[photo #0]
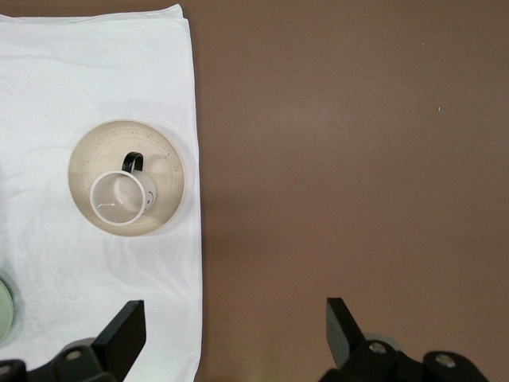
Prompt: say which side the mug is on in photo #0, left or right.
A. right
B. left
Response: B. left

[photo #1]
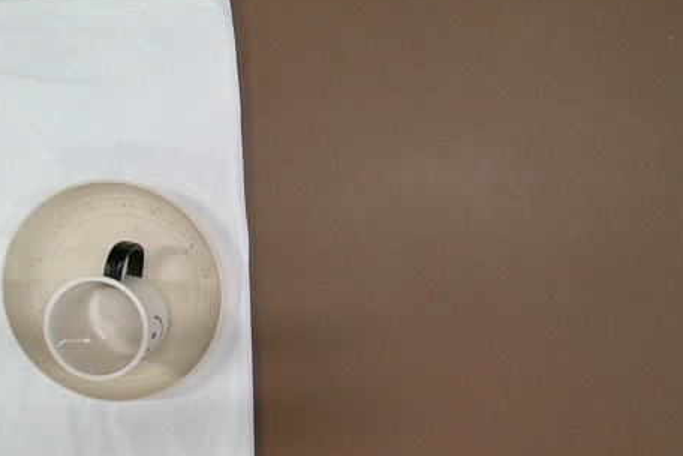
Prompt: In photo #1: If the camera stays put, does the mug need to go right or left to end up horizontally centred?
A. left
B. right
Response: B. right

